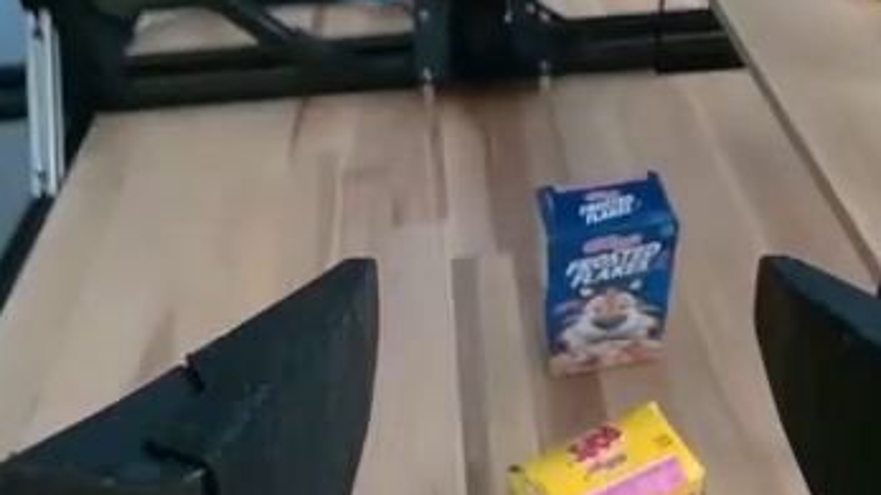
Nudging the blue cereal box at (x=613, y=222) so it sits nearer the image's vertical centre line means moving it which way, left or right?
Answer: Left
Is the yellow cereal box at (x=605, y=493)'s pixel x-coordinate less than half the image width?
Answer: No
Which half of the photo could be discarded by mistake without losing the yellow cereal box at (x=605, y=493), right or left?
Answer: Left
